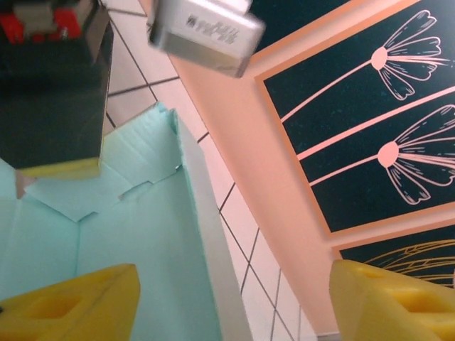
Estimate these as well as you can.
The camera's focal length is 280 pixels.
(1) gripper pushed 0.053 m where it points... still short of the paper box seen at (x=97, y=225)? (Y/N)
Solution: Y
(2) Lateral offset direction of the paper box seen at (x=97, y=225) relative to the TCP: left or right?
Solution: Left, I think.
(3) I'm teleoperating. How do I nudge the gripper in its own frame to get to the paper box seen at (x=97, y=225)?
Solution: Move the gripper 0.090 m left, 0.042 m down and 0.083 m forward.
